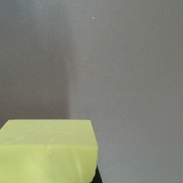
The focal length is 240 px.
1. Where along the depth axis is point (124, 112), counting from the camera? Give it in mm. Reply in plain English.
In camera coordinates, point (124, 112) has a depth of 247 mm.
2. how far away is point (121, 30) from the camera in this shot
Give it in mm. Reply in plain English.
The camera sees point (121, 30) at a depth of 235 mm.
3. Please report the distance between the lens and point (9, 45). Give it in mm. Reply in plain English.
The distance from the camera to point (9, 45) is 216 mm.
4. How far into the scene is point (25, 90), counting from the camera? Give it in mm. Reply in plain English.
The camera sees point (25, 90) at a depth of 224 mm.
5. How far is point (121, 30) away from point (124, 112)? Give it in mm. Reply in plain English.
Point (124, 112) lies at a distance from point (121, 30) of about 80 mm.
